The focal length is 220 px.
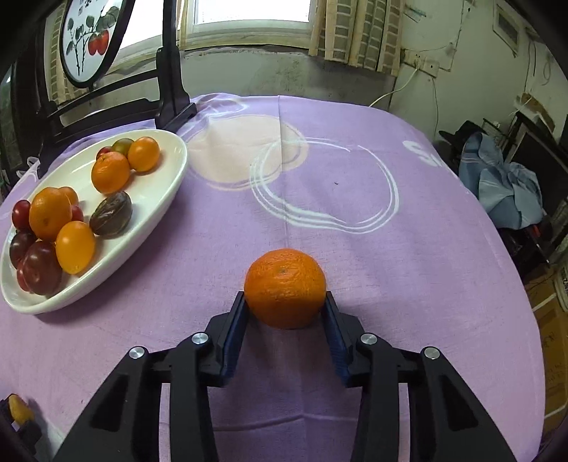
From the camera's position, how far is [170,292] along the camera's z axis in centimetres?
12.4

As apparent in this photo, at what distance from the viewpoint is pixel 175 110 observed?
257 mm

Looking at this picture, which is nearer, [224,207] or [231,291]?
[231,291]

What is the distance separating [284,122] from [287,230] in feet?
0.611

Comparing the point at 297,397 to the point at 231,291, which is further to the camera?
the point at 231,291

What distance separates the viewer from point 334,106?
1.118 feet

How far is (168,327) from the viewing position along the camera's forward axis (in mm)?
110

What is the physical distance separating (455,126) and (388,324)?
1.231m

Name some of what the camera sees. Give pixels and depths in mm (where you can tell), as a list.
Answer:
- blue cloth [504, 185]
- small yellow fruit [20, 409]
- orange mandarin [285, 287]: 100 mm
- plate [160, 203]: 125 mm

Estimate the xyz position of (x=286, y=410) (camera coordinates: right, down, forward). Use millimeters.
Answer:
(1, 87, 88)

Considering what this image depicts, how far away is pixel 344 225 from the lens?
163mm

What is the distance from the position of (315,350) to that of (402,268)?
86mm

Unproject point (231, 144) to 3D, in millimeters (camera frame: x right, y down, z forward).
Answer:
(-62, -113, 230)

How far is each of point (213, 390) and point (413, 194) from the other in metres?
0.239

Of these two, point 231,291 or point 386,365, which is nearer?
point 386,365

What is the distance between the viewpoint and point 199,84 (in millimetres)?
697

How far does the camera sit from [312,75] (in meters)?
0.695

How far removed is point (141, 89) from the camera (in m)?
0.647
